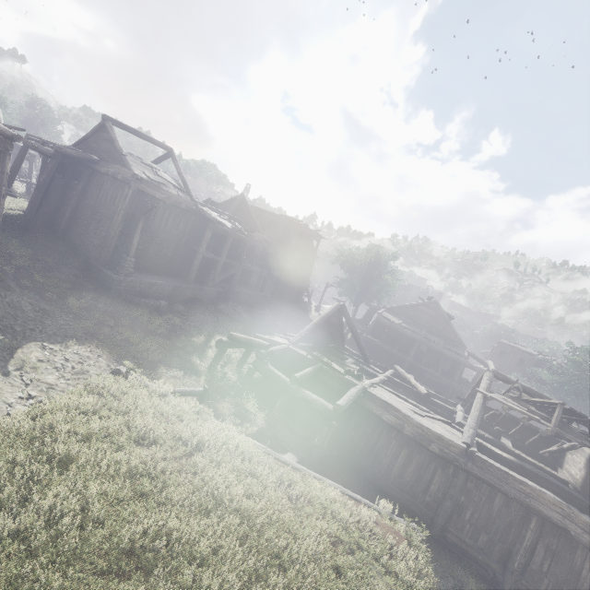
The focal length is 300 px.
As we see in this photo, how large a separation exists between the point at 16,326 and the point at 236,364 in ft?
33.0

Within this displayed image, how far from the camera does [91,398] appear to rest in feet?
18.9

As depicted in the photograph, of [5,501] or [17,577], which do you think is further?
[5,501]

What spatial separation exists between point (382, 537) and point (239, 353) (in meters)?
14.7

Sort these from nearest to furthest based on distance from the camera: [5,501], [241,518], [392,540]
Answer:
[5,501]
[241,518]
[392,540]

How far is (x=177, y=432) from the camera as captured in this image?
19.4ft

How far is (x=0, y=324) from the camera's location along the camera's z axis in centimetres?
1091

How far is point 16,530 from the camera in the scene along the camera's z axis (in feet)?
11.2

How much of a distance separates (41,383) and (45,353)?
1.72 m

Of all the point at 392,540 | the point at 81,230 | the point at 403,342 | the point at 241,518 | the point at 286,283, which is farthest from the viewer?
the point at 286,283

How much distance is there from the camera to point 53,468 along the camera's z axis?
4199 millimetres

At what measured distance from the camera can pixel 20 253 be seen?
1463cm

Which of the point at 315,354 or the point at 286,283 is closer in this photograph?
the point at 315,354

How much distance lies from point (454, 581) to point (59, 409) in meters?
12.9

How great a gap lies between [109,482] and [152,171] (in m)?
20.9

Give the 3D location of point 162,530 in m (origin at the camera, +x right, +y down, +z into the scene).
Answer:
(-1.76, 3.13, 3.93)

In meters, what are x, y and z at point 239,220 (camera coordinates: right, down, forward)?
(-4.92, -6.55, 26.03)

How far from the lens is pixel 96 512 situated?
384 centimetres

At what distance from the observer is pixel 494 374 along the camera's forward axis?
50.3 ft

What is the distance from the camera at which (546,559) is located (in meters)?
9.95

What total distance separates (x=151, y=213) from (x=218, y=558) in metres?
20.3

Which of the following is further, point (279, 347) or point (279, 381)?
point (279, 347)

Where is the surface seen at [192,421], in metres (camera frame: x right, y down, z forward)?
(-2.18, 2.69, 6.27)
